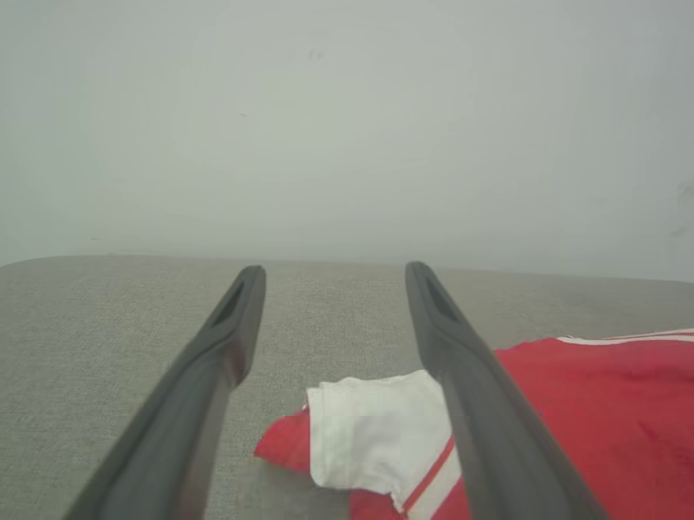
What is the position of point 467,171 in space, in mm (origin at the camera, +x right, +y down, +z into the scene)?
(207, -154, 604)

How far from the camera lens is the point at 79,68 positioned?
49.6cm

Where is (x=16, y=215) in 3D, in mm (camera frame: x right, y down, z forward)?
(-577, -77, 599)

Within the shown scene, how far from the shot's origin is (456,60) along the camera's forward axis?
52.0 centimetres

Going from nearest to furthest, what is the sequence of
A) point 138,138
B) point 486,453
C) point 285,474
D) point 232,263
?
point 486,453
point 285,474
point 232,263
point 138,138

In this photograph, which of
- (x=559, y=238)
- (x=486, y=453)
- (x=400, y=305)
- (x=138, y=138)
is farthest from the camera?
(x=559, y=238)

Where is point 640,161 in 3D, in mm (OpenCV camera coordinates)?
(533, -179, 614)

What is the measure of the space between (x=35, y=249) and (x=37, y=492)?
598 mm

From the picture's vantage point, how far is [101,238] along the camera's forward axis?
0.628m

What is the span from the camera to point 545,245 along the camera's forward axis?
2.258 ft

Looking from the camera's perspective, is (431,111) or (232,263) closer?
(232,263)

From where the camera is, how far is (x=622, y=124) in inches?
22.84

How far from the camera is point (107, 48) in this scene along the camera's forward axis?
48.6 centimetres

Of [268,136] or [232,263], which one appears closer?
[232,263]

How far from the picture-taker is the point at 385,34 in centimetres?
49.8

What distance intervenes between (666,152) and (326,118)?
0.619 meters

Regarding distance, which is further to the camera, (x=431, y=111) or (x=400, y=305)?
(x=431, y=111)

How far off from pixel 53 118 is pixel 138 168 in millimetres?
138

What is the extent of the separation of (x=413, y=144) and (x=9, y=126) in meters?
0.637

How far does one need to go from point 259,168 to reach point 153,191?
0.185m

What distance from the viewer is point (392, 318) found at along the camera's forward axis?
368mm

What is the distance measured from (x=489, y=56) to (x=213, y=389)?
0.611m

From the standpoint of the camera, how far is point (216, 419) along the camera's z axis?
7.0cm
